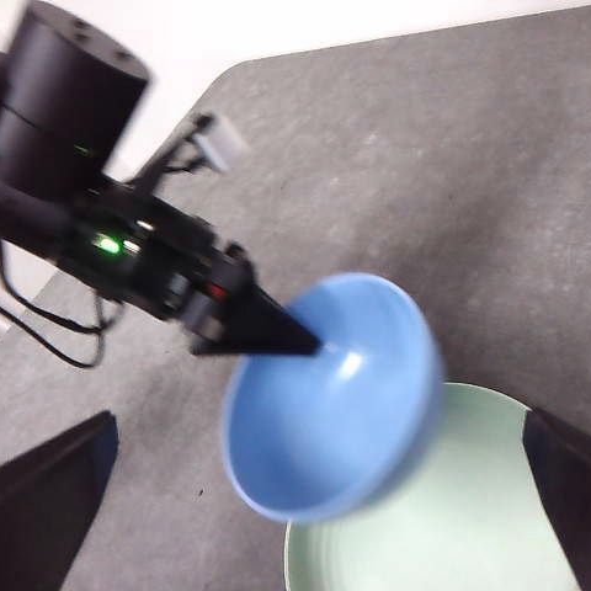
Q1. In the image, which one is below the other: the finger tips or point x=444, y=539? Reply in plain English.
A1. Point x=444, y=539 appears below the finger tips in the image.

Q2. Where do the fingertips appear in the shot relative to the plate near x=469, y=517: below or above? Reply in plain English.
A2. In the shot, the fingertips are above the plate near x=469, y=517.

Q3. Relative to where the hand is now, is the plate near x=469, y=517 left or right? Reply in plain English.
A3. In this image, the plate near x=469, y=517 sits on the gripper's right.

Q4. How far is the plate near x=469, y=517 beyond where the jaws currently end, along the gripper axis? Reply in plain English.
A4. Measured along the approach axis, the fingertips are short of the plate near x=469, y=517 by 17.2 centimetres.

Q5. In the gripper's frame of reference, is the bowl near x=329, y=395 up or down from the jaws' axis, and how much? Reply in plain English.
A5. The up/down offset of the bowl near x=329, y=395 from the tool axis, in the tool frame, is 11.7 centimetres down.

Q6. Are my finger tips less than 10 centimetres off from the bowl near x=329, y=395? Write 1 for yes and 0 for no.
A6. 0

